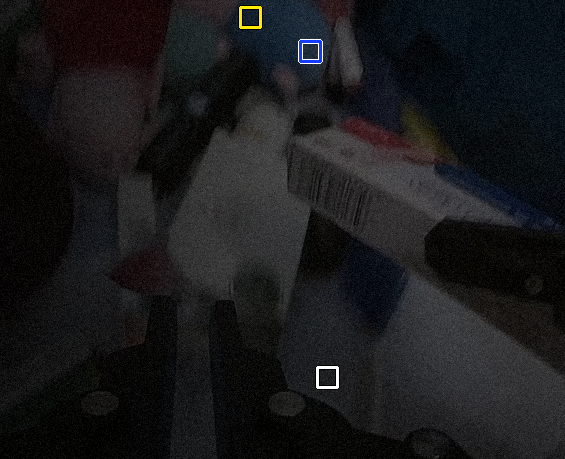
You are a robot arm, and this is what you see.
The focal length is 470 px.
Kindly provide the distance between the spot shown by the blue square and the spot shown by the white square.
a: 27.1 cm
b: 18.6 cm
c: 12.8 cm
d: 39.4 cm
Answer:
a
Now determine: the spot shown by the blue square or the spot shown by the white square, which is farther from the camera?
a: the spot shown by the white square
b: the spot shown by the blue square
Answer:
b
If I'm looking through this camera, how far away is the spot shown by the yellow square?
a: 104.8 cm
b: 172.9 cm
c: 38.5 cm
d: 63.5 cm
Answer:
c
